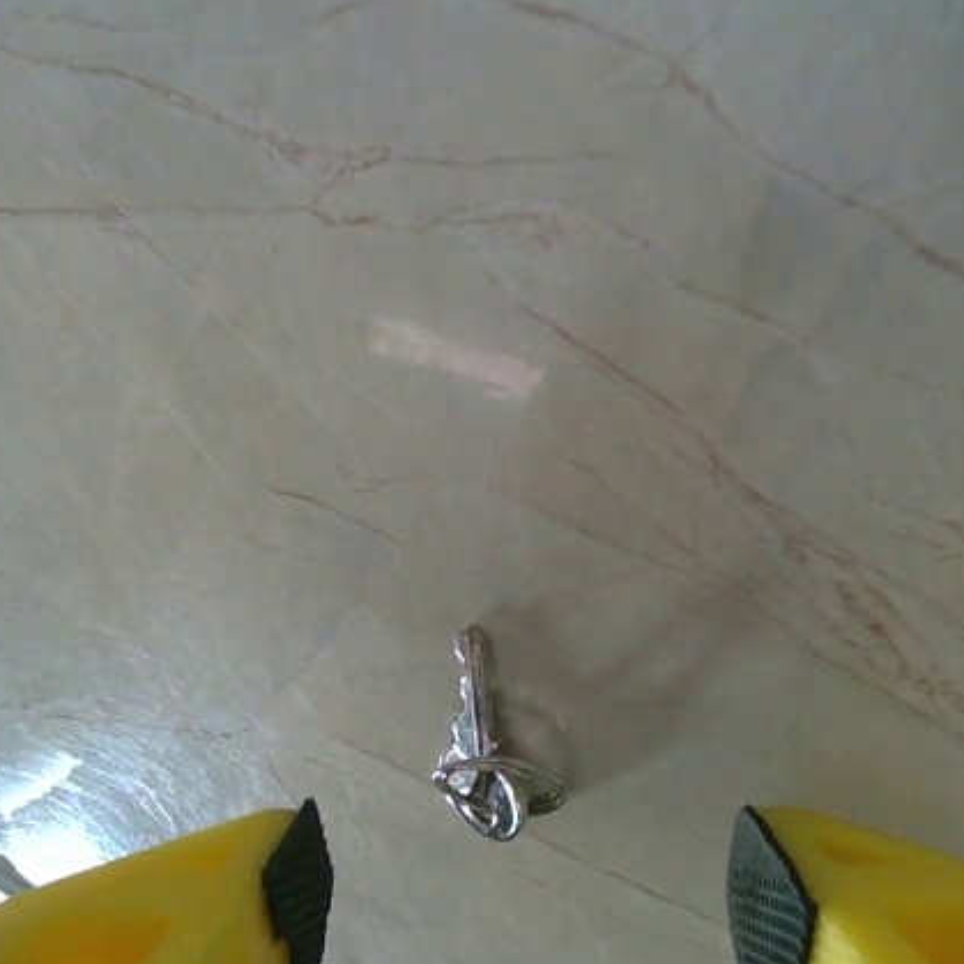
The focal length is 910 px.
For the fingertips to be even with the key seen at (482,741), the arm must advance 20 millimetres.
